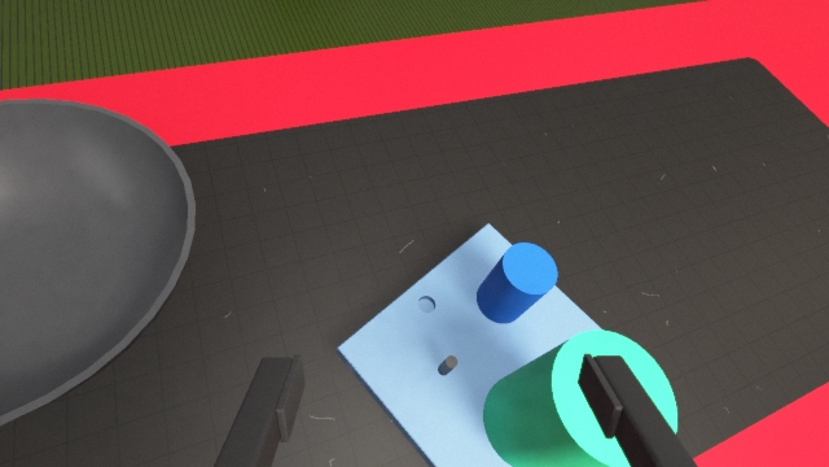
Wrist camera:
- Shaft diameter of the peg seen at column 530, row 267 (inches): 1.0 inches
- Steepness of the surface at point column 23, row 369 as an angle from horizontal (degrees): 33 deg
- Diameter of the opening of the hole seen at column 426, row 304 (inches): 0.4 inches
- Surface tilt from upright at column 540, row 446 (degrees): 0 deg
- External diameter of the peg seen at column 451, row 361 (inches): 0.2 inches
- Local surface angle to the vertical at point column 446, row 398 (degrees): 90 deg
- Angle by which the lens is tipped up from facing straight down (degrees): 31 deg
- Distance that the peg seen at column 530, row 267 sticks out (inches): 1.6 inches
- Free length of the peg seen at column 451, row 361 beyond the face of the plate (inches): 0.6 inches
